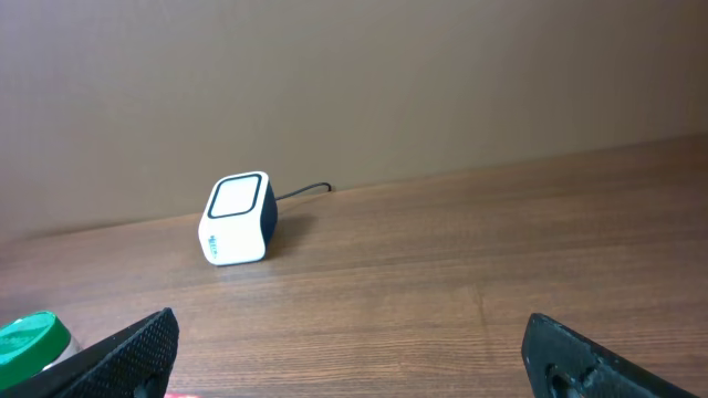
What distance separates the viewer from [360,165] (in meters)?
0.623

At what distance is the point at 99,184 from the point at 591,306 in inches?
31.25

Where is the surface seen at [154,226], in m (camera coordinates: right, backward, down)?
(-0.369, -0.670, 0.053)

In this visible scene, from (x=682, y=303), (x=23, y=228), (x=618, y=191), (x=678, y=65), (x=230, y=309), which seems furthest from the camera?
(x=23, y=228)

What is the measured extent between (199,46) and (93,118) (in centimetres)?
24.5

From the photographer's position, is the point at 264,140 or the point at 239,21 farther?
the point at 264,140

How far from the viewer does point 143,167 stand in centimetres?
65.7

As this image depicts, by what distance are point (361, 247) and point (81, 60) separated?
544 mm

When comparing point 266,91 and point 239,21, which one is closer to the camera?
point 239,21

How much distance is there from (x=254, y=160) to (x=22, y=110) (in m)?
0.414

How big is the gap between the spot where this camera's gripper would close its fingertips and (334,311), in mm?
287

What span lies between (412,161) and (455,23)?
8.64 inches

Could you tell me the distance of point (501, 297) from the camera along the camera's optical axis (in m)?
0.338

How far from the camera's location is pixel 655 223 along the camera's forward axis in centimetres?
38.8

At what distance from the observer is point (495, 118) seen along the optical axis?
22.46 inches

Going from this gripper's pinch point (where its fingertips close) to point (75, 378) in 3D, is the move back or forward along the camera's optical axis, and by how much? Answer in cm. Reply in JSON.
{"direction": "back", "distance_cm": 3.4}

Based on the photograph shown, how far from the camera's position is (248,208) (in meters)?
0.485

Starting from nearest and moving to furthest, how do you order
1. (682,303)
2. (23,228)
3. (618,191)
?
(682,303) < (618,191) < (23,228)

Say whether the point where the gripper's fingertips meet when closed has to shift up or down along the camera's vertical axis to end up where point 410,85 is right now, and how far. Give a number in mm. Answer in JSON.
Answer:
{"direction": "up", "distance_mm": 209}

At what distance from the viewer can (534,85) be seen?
54.3cm

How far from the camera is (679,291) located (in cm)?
30.4

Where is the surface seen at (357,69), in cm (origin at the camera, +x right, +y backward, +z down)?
(1.1, -55.1, -19.8)

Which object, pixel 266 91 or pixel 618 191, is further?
pixel 266 91

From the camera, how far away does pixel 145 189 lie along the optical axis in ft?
2.225

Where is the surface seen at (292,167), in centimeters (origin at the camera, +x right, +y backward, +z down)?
(-10.3, -63.5, -5.4)

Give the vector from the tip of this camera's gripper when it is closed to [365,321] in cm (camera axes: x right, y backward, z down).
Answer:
(1.5, -25.3, 8.5)

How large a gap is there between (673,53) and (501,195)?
1.045 feet
